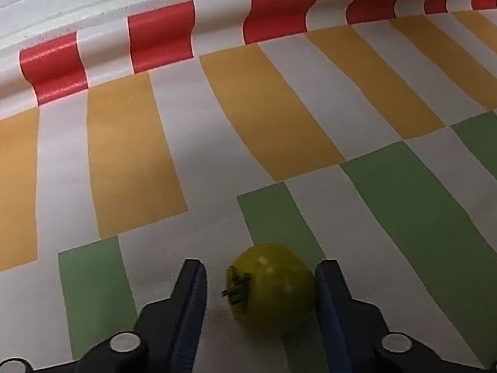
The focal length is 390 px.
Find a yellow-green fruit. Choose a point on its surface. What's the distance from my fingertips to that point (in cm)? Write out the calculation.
Where the fingertips would meet: pixel (259, 272), depth ≈ 13.1 cm
Yellow-green fruit: pixel (270, 296), depth ≈ 11.0 cm
Ahead = object depth - fingertip depth = 11.0 - 13.1 = -2.1 cm
Right of the fingertips ≈ 0.3 cm
Down from the fingertips ≈ 0.2 cm
Straight-line distance = √(ahead² + right² + down²) = √((-2.1)² + 0.3² + 0.2²) = 2.1 cm
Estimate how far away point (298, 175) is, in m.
0.166
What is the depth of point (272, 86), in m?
0.207
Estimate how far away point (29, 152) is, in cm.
18.0
